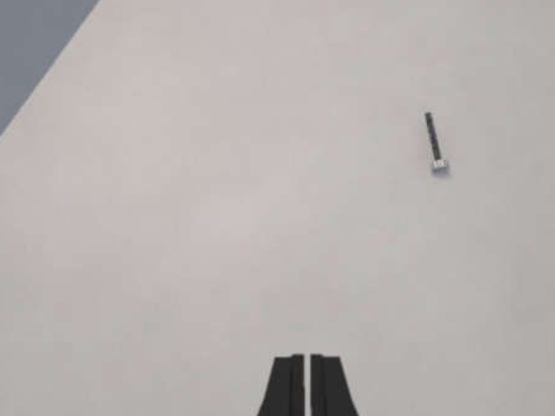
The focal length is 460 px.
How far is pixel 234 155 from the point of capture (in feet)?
0.640

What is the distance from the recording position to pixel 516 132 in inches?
7.57

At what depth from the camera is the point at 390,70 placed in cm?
20.2

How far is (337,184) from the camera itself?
19.0 centimetres

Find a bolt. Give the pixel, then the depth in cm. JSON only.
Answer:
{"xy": [438, 160], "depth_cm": 18.3}

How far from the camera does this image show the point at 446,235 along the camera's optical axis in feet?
0.597

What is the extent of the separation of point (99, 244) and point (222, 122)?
0.071 meters

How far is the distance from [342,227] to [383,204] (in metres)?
0.019

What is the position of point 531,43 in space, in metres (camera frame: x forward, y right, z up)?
(0.203, 0.114, 0.074)

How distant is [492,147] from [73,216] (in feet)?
0.576

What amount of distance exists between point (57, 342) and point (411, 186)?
151 mm

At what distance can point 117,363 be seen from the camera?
17.5 cm

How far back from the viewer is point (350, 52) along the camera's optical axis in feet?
0.675

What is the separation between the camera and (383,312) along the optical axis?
175mm

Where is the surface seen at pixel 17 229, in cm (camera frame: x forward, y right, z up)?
(19.1, -10.4, -0.9)
